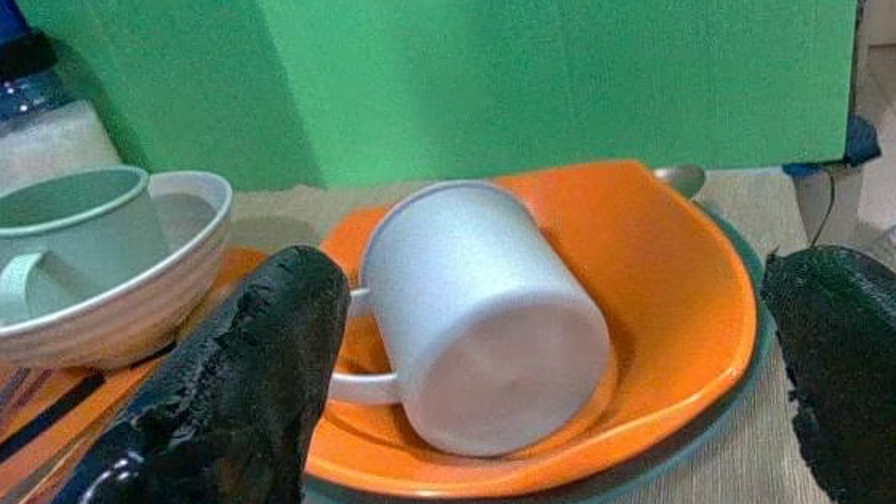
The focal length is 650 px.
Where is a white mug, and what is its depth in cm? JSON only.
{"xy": [492, 333], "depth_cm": 21.7}
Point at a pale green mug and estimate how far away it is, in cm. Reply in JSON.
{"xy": [80, 231], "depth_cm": 31.4}
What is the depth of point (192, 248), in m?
0.320
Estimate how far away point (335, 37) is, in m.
0.446
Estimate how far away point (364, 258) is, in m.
0.272
